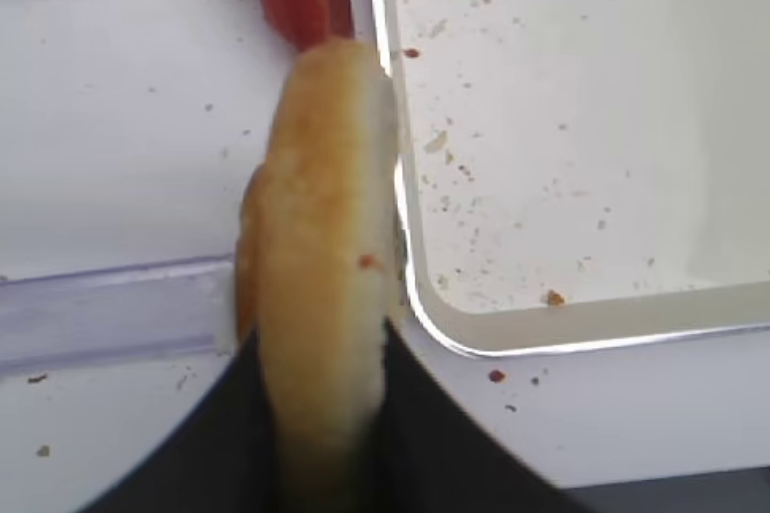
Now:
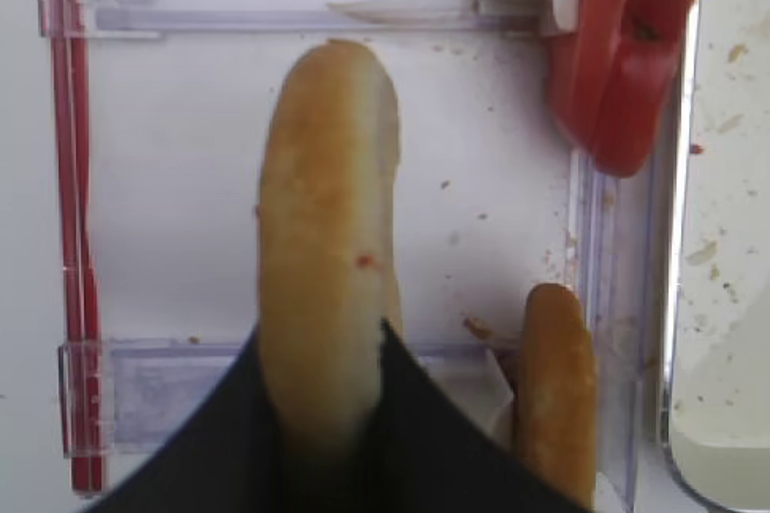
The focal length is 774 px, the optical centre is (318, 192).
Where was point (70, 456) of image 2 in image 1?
out of view
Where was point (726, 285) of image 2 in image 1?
[461, 167]
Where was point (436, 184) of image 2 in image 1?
[201, 108]
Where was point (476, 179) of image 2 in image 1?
[233, 100]
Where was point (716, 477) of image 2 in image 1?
[472, 334]
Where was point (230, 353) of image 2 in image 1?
[35, 286]
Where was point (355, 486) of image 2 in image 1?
on the gripper
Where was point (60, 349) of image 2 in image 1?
out of view
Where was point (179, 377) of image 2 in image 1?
out of view
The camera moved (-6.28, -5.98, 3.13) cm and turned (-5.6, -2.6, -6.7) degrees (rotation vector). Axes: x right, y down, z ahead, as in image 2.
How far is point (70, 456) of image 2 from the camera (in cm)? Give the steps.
In image 1: out of view, so can't triangulate
Depth ≈ 27.0 cm
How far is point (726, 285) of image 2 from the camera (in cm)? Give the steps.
In image 1: (461, 167)
Lens distortion: small
With the camera's turn undone = (461, 167) rotated by (5.6, 2.6, 6.7) degrees = (505, 110)
Disparity in x = 505 - 726 = -221 px
Pixels from centre = 505 - 318 = 187 px
Depth = (focal length × move right - pixels from centre × move ahead) / disparity = (774 × (-6.28) - 187 × 3.13) / (-221) = (-4860.72 - 585.31) / (-221) = -5446.03 / (-221) = 24.6 cm
